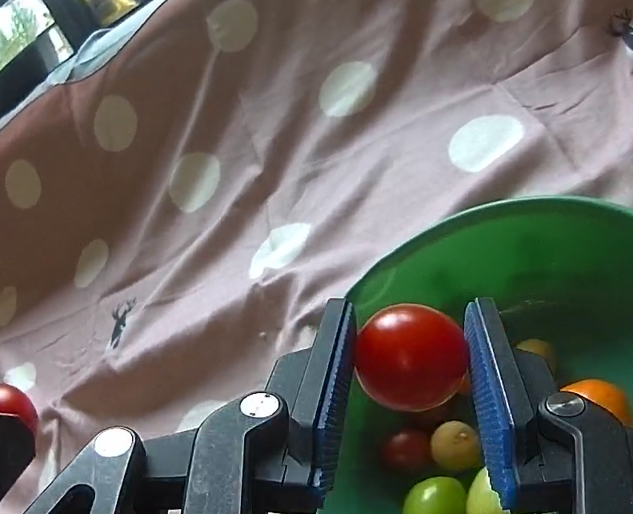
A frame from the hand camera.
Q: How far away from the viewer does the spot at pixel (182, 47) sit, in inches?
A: 21.8
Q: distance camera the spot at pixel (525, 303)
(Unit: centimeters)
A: 27.3
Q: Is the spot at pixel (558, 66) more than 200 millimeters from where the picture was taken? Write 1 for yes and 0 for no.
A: 1
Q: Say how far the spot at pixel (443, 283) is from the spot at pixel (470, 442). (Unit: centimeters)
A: 9.3
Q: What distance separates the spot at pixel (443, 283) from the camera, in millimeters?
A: 279
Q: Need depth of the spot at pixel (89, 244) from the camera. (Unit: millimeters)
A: 615
